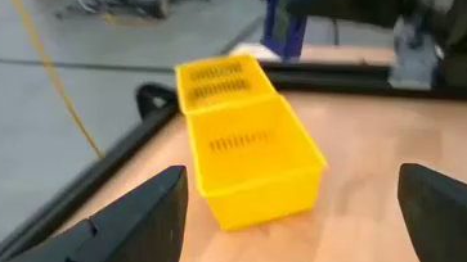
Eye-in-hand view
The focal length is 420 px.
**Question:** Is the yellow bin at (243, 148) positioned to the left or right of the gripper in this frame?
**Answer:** Left, I think.

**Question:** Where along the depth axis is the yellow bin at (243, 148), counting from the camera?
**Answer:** 49.7 cm.

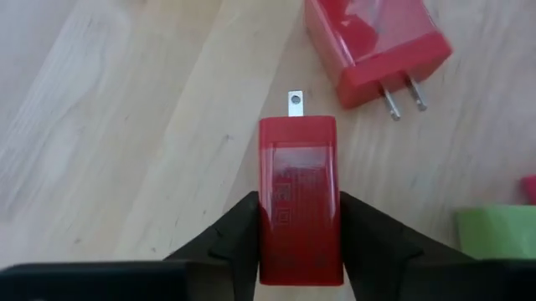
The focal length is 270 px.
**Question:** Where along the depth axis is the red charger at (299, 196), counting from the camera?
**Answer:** 9.0 cm.

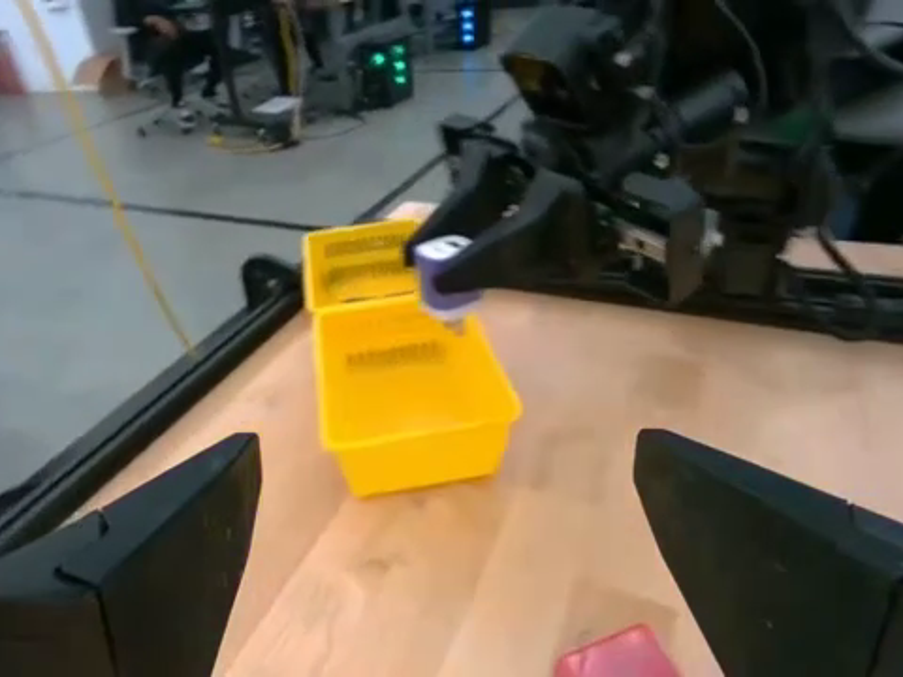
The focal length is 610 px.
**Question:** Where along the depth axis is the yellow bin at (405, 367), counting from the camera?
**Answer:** 47.9 cm.

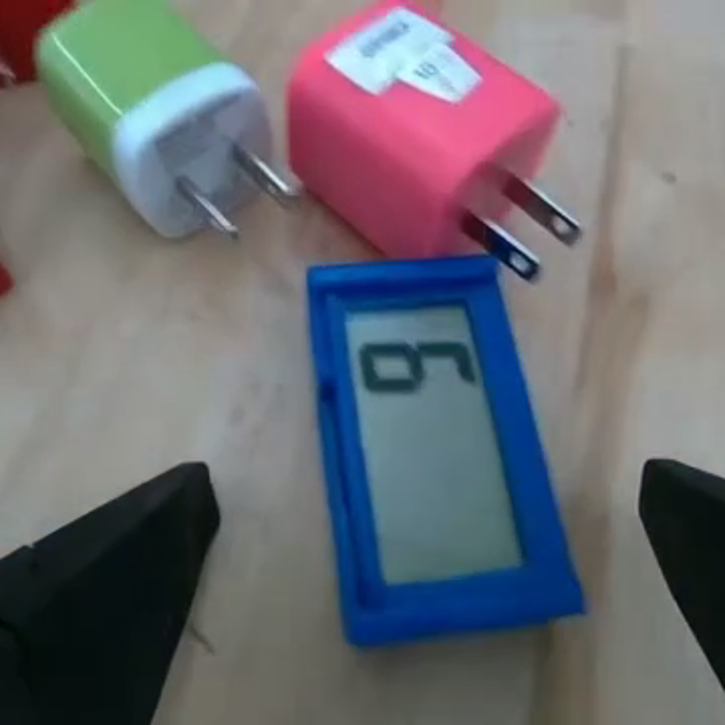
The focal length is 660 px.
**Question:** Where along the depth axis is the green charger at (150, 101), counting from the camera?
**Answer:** 10.5 cm.

